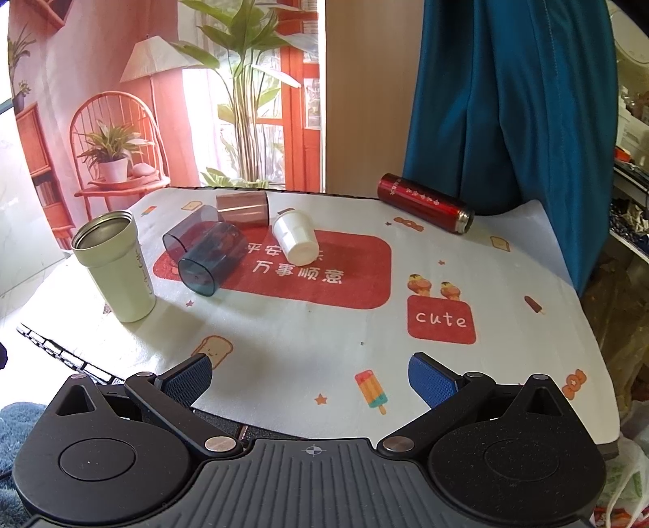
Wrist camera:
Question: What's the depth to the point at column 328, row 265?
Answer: Depth: 45.8 cm.

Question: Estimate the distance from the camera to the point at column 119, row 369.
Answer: About 31.2 cm from the camera.

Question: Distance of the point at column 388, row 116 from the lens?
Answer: About 60.8 cm from the camera.

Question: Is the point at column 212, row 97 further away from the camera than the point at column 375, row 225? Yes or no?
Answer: yes

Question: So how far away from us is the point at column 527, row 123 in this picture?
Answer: 34.8 cm or so.

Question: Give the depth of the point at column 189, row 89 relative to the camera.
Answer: 68.5 cm.

